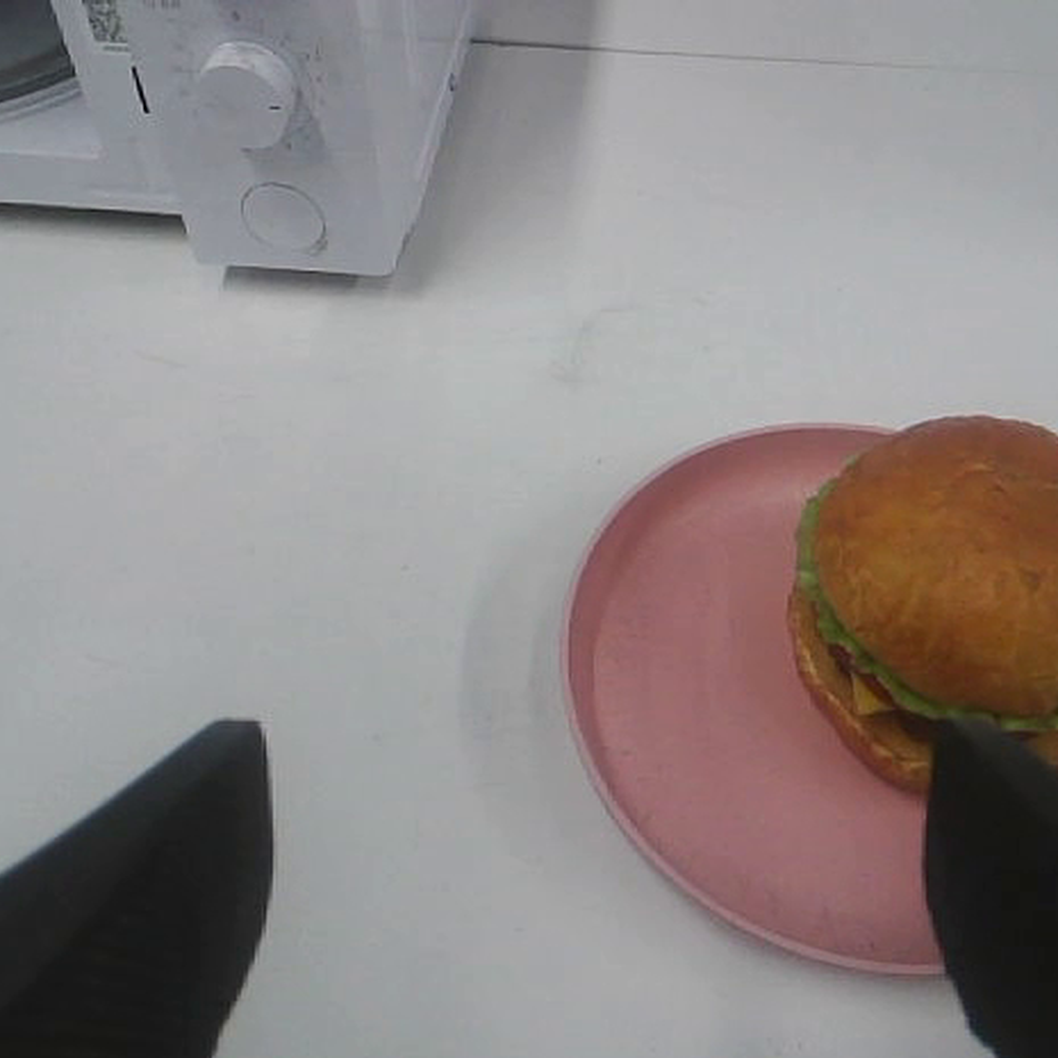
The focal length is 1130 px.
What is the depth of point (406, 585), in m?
0.43
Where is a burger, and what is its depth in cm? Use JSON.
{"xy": [977, 581], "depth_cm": 32.6}
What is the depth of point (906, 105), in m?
0.66
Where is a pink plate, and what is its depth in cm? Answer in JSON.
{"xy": [715, 761], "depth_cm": 38.4}
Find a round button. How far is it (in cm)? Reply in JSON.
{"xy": [244, 80], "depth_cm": 43.5}
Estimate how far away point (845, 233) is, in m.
0.58
